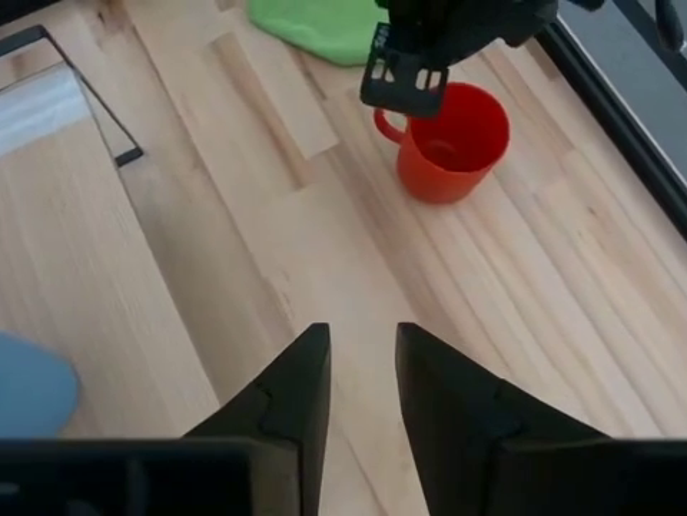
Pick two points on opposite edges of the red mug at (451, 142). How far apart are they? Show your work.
Physical span ≈ 9.8 cm
Edges: (399, 161), (508, 123)
Apparent span = √((508 − 399)² + (161 − 123)²) = 115 px
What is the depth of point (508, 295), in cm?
45.4
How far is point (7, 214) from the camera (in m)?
0.32
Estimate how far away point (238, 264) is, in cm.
46.0
